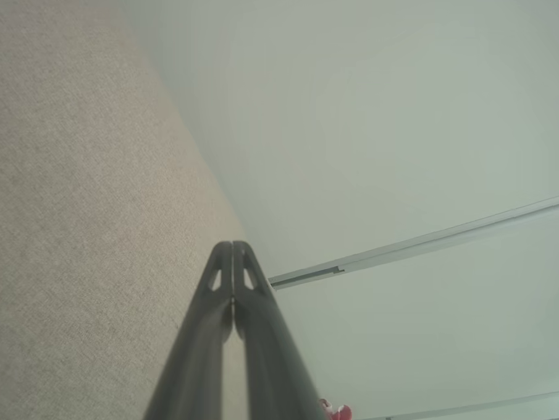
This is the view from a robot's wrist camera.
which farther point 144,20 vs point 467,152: point 467,152
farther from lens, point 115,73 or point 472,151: point 472,151
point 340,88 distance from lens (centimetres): 73.5
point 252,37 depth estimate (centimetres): 68.1
